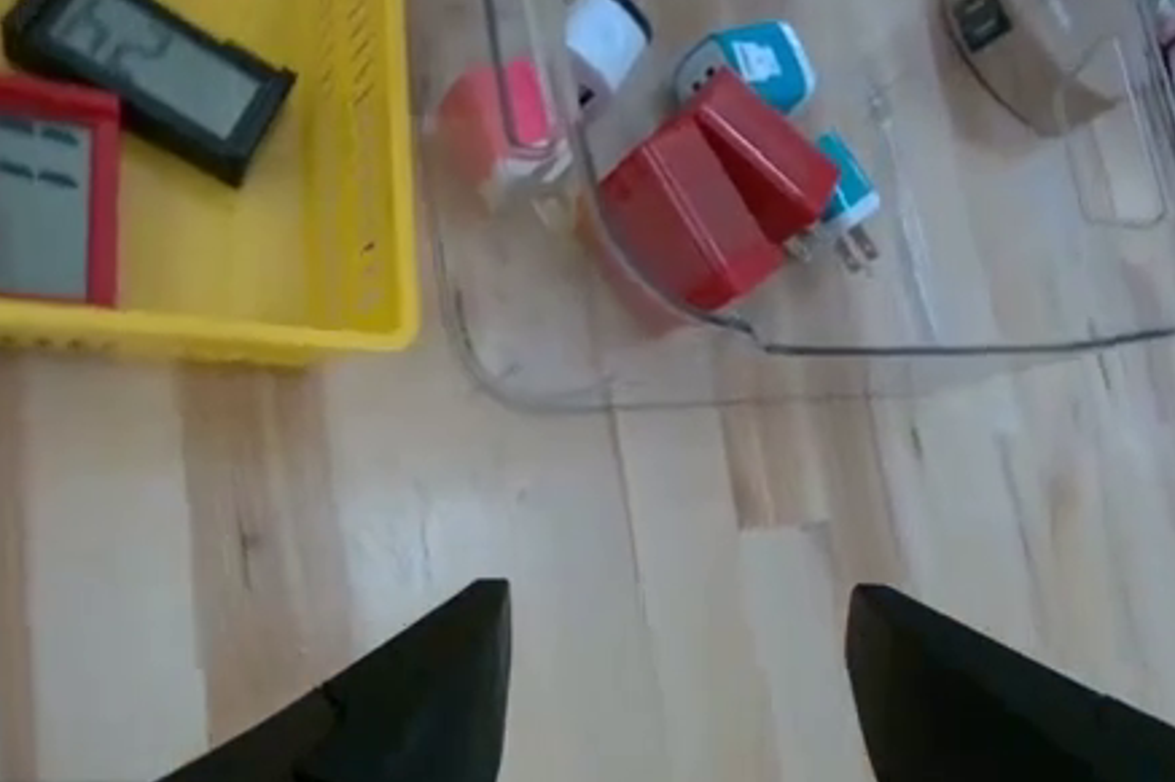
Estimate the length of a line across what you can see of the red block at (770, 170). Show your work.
Real size ≈ 5.7 cm
Opposite edges: (696, 97), (818, 218)
Apparent size = √((818 − 696)² + (218 − 97)²) = 172 px
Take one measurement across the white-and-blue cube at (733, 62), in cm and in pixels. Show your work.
Real size ≈ 4.8 cm
Opposite edges: (687, 58), (813, 71)
Apparent size = √((813 − 687)² + (71 − 58)²) = 127 px
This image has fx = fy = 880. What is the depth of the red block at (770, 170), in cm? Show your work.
Depth = focal length × real size ÷ apparent size = 880 × 5.7 ÷ 172 = 29.2 cm
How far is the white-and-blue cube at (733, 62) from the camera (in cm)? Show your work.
Depth = focal length × real size ÷ apparent size = 880 × 4.8 ÷ 127 = 33.3 cm
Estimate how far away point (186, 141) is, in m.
0.234
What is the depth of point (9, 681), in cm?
20.2
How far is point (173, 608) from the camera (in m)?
0.222
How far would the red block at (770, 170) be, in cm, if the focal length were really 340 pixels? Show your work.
Depth = focal length × real size ÷ apparent size = 340 × 5.7 ÷ 172 = 11.3 cm
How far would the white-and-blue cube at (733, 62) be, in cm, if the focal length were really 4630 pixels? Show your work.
Depth = focal length × real size ÷ apparent size = 4630 × 4.8 ÷ 127 = 175.0 cm
